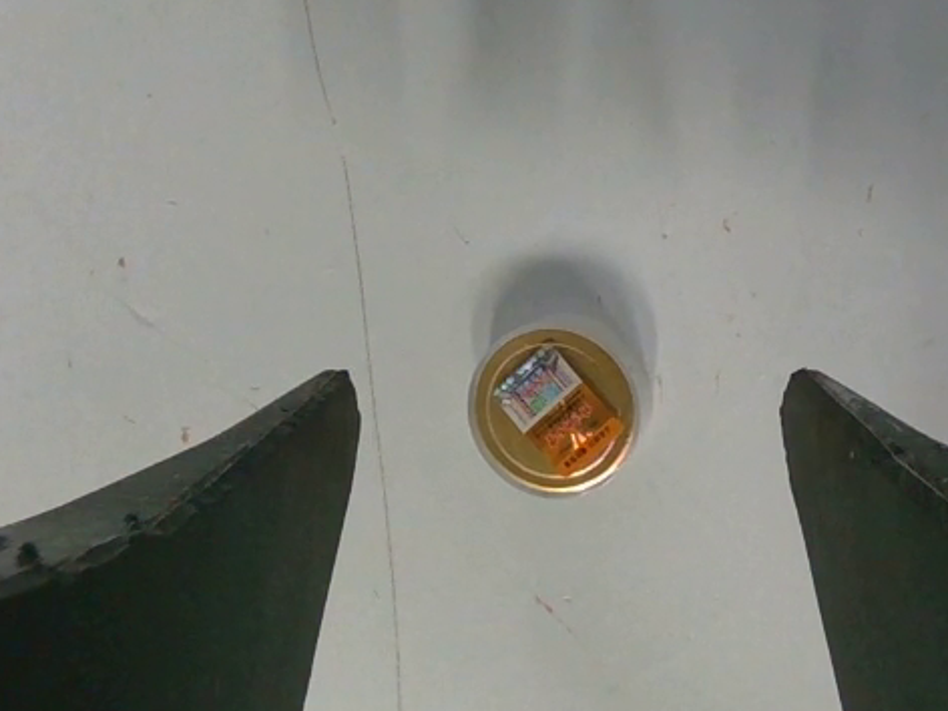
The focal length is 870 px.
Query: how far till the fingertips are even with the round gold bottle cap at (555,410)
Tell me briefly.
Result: 1.8 centimetres.
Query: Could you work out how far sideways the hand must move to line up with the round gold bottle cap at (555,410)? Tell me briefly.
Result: My estimate is 0.3 centimetres left.
